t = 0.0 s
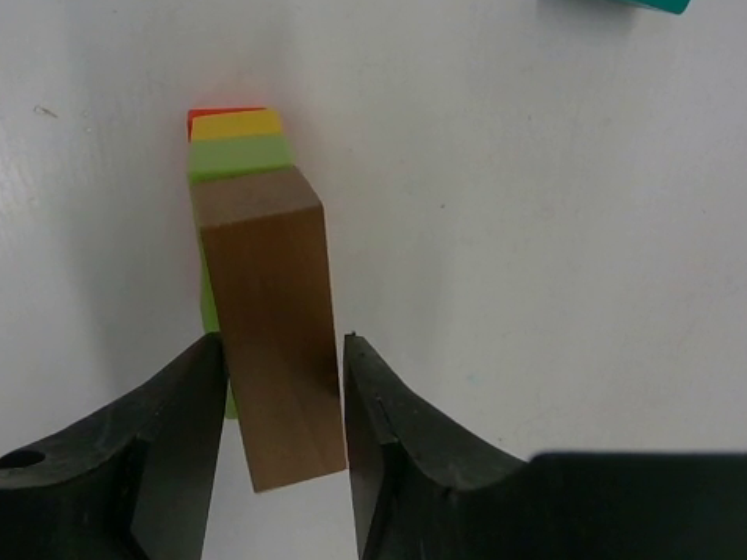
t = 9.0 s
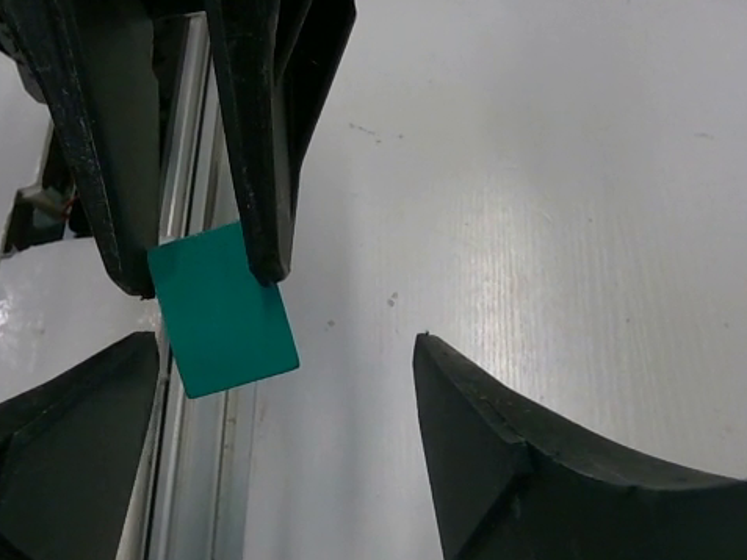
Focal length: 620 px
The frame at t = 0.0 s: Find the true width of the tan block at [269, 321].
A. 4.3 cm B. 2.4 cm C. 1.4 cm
B
